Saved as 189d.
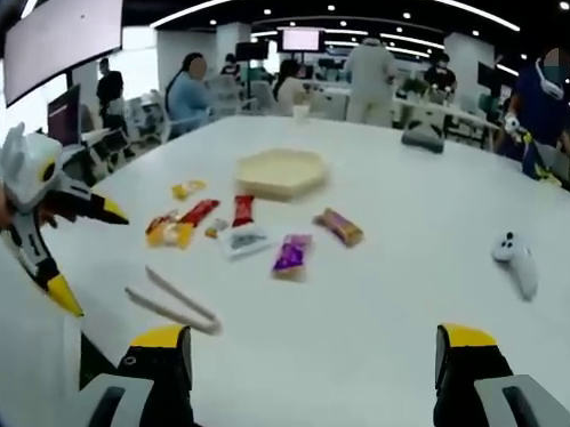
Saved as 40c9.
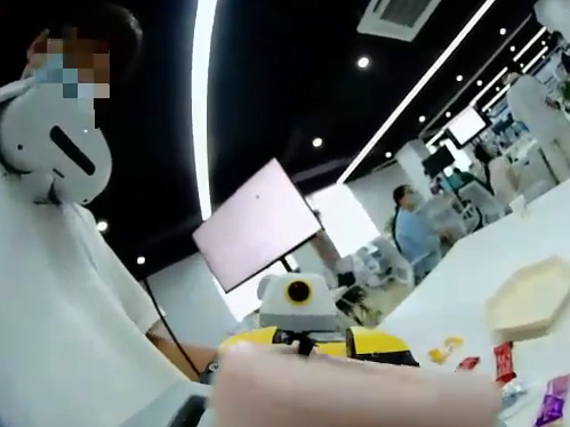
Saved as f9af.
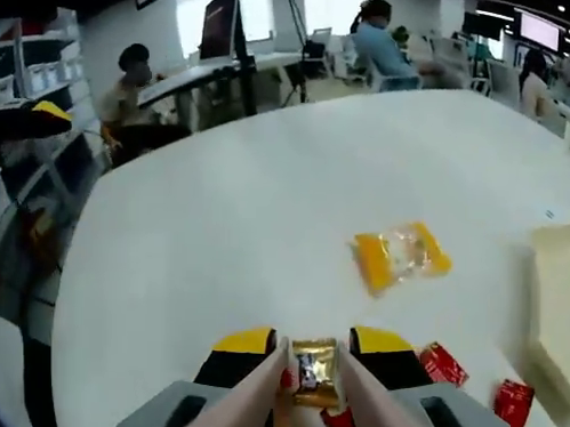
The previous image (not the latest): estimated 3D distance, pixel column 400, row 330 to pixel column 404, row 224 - 160.0 centimetres
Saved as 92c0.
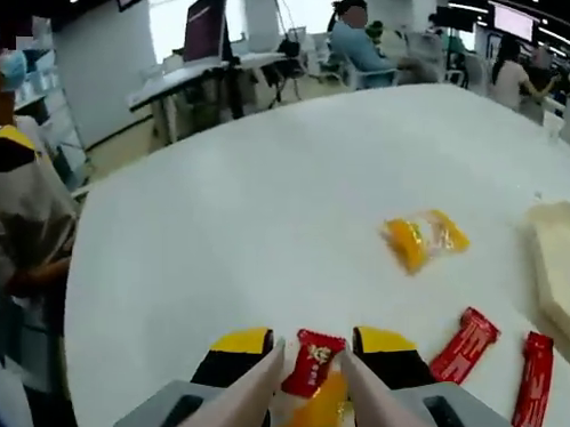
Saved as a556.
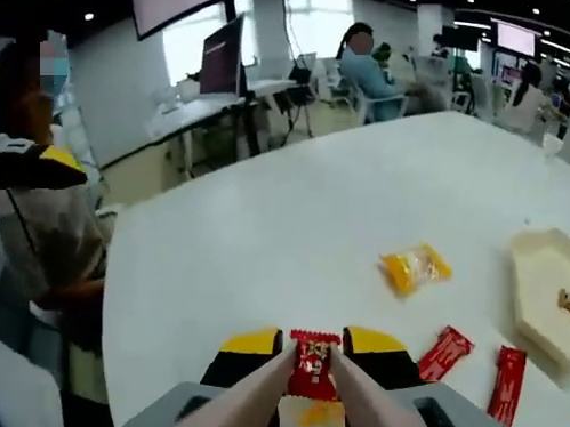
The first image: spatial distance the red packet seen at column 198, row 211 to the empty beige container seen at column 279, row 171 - 22.6 centimetres
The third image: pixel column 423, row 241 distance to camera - 16.9 centimetres
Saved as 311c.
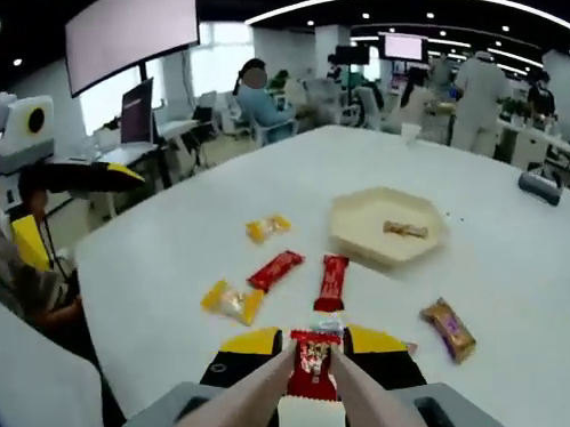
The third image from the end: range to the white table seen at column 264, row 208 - 24.7 centimetres
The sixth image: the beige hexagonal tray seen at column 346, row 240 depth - 33.8 centimetres
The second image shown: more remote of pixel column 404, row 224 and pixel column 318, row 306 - Pixel column 404, row 224
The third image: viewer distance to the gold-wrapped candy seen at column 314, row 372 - 11.5 centimetres
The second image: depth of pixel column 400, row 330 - 60.8 centimetres
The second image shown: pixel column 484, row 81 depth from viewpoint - 386.9 centimetres
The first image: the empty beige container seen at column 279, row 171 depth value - 56.2 centimetres
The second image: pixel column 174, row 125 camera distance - 230.7 centimetres
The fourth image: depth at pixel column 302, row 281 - 17.9 centimetres
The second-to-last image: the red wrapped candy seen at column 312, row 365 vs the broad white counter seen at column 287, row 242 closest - The red wrapped candy
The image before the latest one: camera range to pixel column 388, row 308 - 20.2 centimetres
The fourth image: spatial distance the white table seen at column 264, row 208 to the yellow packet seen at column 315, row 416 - 19.3 centimetres
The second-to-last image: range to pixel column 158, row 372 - 17.5 centimetres
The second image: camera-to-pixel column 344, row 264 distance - 289.0 centimetres
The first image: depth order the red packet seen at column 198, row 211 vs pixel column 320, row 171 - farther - Pixel column 320, row 171
